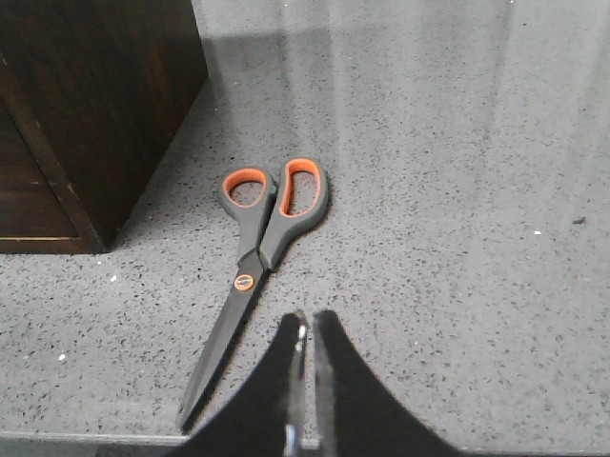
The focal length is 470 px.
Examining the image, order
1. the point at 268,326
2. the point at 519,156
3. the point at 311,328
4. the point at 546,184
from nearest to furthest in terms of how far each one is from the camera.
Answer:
the point at 311,328 < the point at 268,326 < the point at 546,184 < the point at 519,156

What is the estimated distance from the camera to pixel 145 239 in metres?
0.308

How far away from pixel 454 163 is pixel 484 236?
0.077 metres

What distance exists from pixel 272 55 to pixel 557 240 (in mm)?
357

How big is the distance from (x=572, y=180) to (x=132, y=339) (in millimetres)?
290

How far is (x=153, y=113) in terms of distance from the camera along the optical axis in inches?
14.33

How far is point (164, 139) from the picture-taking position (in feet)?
1.257

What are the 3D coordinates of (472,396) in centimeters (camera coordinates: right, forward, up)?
(7.3, 21.0, -8.0)

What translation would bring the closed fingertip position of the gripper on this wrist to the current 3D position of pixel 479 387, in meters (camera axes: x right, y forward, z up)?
(0.077, 0.095, -0.044)

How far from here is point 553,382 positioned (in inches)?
8.32

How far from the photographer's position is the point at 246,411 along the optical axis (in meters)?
0.072

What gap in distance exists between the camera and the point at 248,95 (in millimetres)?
448

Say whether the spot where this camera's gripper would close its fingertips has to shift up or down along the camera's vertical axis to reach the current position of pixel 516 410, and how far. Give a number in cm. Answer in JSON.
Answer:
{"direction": "down", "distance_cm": 5.1}

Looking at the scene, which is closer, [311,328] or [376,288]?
[311,328]

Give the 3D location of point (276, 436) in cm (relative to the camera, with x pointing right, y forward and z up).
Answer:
(-0.4, 6.5, -3.0)

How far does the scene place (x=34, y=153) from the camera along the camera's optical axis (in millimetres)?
247

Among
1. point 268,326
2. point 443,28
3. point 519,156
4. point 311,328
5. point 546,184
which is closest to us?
point 311,328

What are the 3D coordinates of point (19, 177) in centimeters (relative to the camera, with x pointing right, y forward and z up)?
(-15.9, 25.8, 2.3)

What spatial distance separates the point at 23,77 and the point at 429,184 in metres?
0.246

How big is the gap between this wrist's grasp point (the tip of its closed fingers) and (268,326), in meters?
0.136

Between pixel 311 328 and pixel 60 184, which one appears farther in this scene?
pixel 60 184

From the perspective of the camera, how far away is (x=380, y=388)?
79 millimetres

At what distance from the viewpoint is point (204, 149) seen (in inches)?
15.08

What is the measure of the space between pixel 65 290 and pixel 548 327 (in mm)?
268

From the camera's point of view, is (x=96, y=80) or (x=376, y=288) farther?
(x=96, y=80)

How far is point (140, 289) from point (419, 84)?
1.000 feet

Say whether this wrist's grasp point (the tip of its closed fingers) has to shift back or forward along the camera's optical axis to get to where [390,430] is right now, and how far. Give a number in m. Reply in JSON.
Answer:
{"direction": "back", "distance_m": 0.051}
